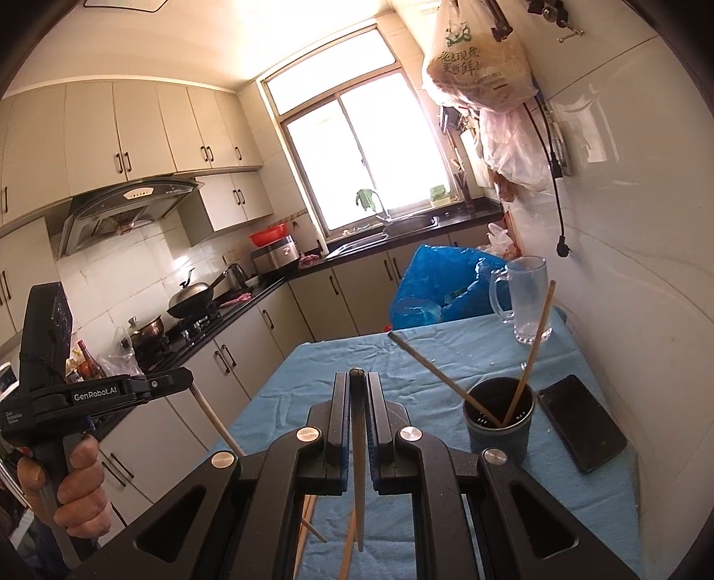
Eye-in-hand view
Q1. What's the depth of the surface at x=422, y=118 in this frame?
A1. Approximately 1633 millimetres.

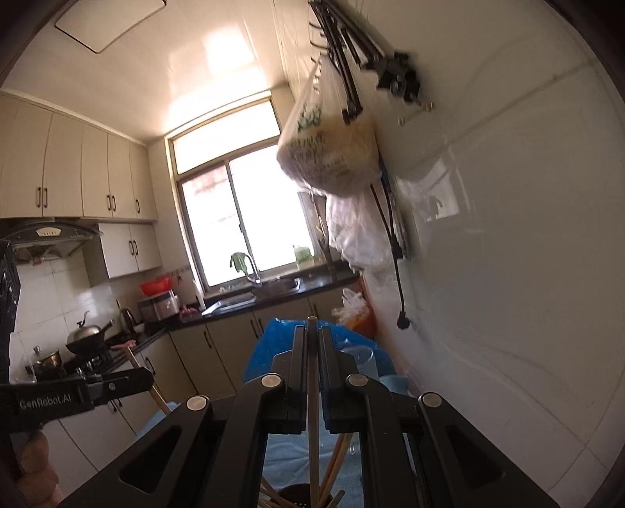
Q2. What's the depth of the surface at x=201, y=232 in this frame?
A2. Approximately 2111 millimetres.

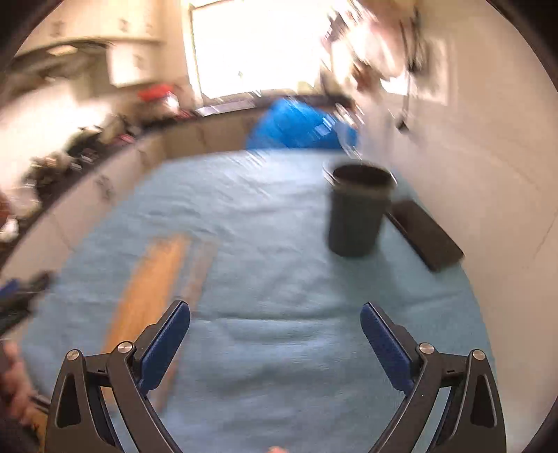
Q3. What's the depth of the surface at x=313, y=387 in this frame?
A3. Approximately 146 millimetres.

